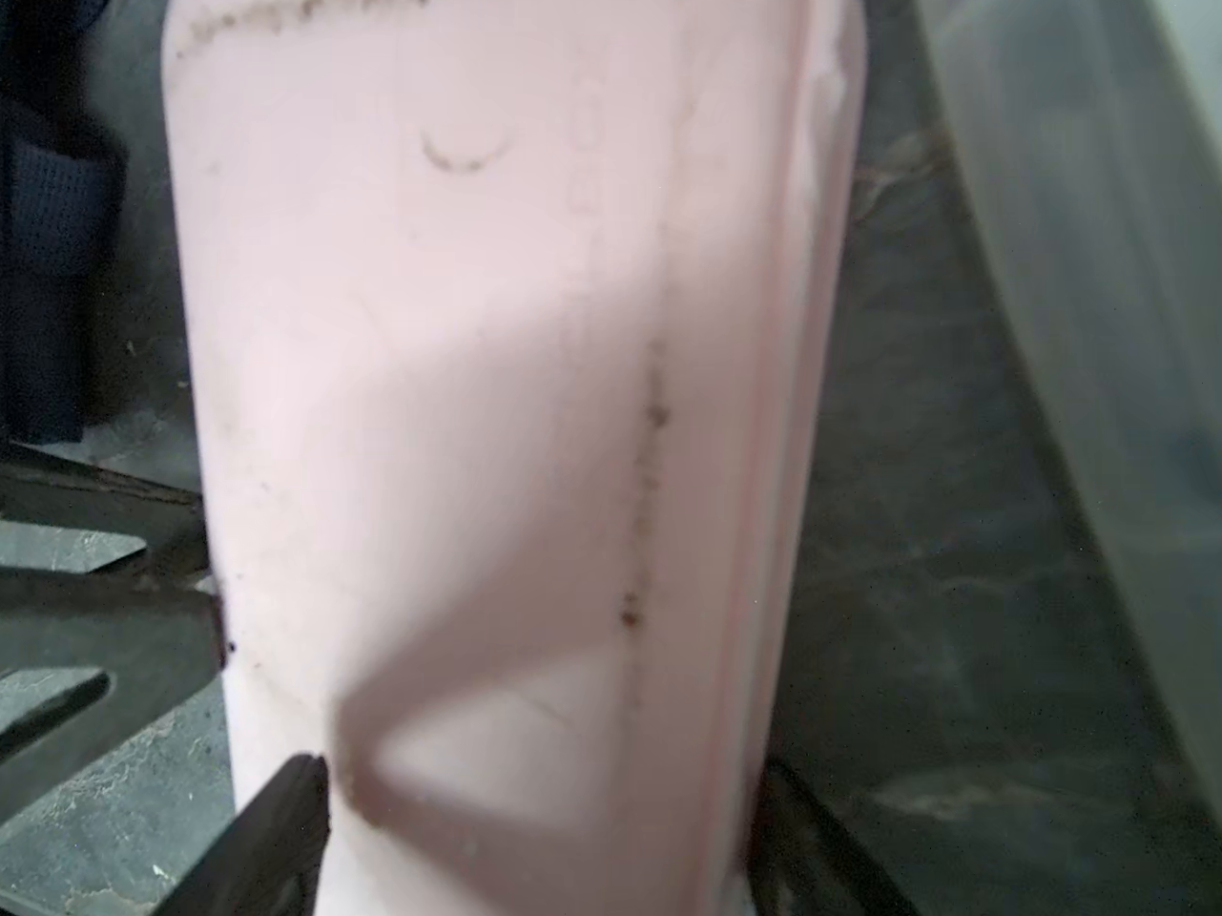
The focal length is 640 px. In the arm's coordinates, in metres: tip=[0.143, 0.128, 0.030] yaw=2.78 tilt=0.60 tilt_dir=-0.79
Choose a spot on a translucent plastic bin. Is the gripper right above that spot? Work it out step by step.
Translucent plastic bin: pixel (1097, 364)
Spot straight below the gripper: (592, 714)
Gap right in the picture ~ 0.057 m
Gap up in the picture ~ 0.060 m
Picture right, in the arm's axes = (cos(yaw), sin(yaw)) = (cos(2.78), sin(2.78)) = (-0.935, 0.354)
Picture up, in the arm's axes = (-sin(yaw), cos(yaw)) = (-0.354, -0.935)
Move = gap right * picture right + gap up * picture up = 0.057 * (-0.935, 0.354) + 0.060 * (-0.354, -0.935) = (-0.075, -0.036) m
Goal = tip + move = (0.143, 0.128) + (-0.075, -0.036) = (0.068, 0.092) m
Length of the move = sqrt((-0.075)**2 + (-0.036)**2) = 0.083 m
Lined up (within 0.02 m)? 0.083 >= 0.02, so no
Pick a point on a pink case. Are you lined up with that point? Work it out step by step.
Pink case: pixel (503, 295)
Spot straight below the gripper: (592, 714)
Gap right in the picture ~ 0.001 m
Gap up in the picture ~ 0.067 m
Picture right, in the arm's axes = (cos(yaw), sin(yaw)) = (cos(2.78), sin(2.78)) = (-0.935, 0.354)
Picture up, in the arm's axes = (-sin(yaw), cos(yaw)) = (-0.354, -0.935)
Move = gap right * picture right + gap up * picture up = 0.001 * (-0.935, 0.354) + 0.067 * (-0.354, -0.935) = (-0.025, -0.062) m
Goal = tip + move = (0.143, 0.128) + (-0.025, -0.062) = (0.118, 0.066) m
Length of the move = sqrt((-0.025)**2 + (-0.062)**2) = 0.067 m
Lined up (within 0.02 m)? 0.067 >= 0.02, so no
